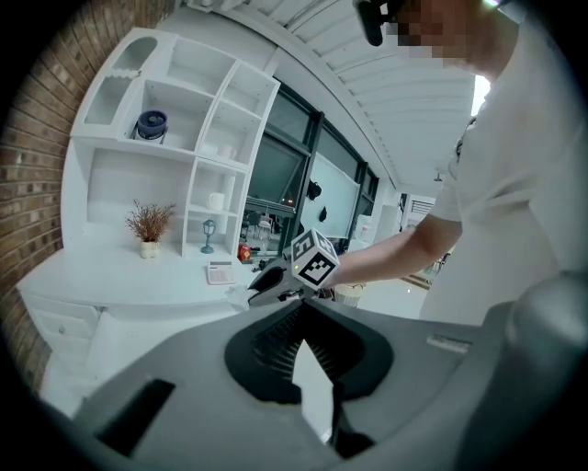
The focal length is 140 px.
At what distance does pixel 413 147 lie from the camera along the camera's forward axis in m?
1.93

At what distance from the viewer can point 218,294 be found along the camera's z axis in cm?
44.3

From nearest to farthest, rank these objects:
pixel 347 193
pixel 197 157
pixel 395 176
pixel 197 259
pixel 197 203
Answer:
1. pixel 197 157
2. pixel 197 259
3. pixel 197 203
4. pixel 347 193
5. pixel 395 176

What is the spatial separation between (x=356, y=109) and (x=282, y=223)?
205.5cm

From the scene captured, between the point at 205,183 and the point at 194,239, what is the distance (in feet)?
1.28

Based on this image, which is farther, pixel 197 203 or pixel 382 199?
pixel 382 199

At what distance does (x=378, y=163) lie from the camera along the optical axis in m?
2.70

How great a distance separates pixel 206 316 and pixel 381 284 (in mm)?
3224

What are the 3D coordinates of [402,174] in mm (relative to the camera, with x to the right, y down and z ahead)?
(2933, -1645, 3094)

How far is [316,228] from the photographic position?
2265 mm

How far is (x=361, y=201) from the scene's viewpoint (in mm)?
3023

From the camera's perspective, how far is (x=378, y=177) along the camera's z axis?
335.0 centimetres

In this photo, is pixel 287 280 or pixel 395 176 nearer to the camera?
pixel 287 280

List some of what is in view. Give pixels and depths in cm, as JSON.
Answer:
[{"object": "wad", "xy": [236, 295], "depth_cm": 25.5}]

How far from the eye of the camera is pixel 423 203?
18.162ft

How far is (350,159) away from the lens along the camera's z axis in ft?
8.28

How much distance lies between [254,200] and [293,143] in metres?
0.84

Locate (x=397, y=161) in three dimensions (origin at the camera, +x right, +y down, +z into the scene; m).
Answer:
(2.384, -1.715, 2.628)
